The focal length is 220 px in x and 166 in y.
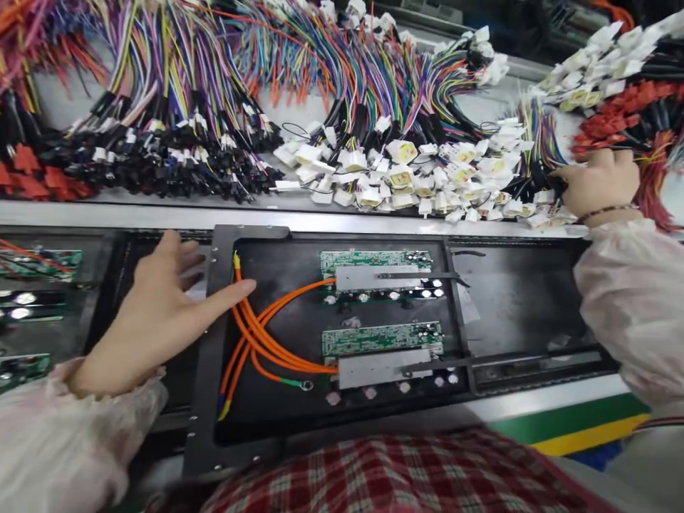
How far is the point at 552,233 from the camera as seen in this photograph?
358mm

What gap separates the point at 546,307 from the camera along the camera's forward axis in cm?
43.6

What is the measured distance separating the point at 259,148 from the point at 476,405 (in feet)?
1.827

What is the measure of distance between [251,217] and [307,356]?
0.255 metres

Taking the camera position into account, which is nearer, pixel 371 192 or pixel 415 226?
pixel 371 192

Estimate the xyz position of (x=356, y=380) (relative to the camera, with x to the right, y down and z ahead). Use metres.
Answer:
(0.017, 0.180, 0.245)

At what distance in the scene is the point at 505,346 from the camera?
16.02 inches

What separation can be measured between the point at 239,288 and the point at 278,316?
0.091 m

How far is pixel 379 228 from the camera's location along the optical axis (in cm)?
32.9

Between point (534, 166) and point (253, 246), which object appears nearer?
point (253, 246)

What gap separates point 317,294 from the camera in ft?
0.982

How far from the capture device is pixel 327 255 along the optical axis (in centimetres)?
31.3

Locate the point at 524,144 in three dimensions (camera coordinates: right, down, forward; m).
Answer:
(0.282, -0.230, 0.305)

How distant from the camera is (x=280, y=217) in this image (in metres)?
0.337

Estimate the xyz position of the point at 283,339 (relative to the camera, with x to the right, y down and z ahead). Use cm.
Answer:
(-6.7, 13.2, 28.1)

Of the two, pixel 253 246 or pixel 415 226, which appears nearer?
pixel 253 246

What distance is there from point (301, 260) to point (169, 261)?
0.427ft

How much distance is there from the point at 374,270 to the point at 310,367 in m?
0.162

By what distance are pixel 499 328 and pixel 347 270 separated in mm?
391

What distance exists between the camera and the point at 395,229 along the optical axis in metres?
0.333

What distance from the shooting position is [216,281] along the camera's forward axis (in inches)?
9.90
